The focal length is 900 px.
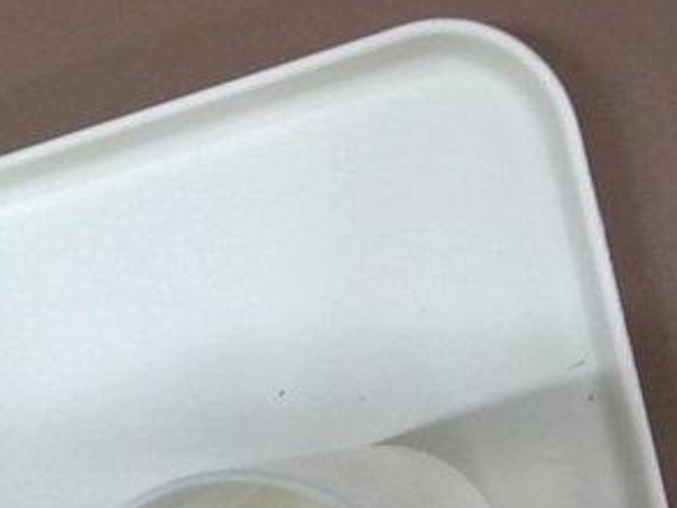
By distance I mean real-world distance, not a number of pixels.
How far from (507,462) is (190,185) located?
0.354 ft

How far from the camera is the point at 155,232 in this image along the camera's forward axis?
245 millimetres

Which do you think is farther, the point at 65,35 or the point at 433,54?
the point at 65,35

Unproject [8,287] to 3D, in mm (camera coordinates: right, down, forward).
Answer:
(-89, 10, 260)

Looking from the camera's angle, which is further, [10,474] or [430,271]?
[10,474]

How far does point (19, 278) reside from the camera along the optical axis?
0.259 meters

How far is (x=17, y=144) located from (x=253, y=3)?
0.078 meters

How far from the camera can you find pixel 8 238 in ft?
0.854

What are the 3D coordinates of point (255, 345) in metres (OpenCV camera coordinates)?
(-0.021, 0.024, 0.234)

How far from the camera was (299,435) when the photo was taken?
0.229m

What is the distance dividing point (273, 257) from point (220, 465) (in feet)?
0.185

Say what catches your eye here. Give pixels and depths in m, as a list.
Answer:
- tray (308, 238): 0.229 m

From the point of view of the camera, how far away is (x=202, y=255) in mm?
240

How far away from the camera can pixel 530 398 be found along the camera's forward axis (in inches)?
8.20

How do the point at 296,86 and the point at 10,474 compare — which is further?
the point at 10,474

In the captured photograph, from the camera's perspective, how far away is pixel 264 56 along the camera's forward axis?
239 millimetres

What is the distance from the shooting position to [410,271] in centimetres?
22.0

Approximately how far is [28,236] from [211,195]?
5.6cm
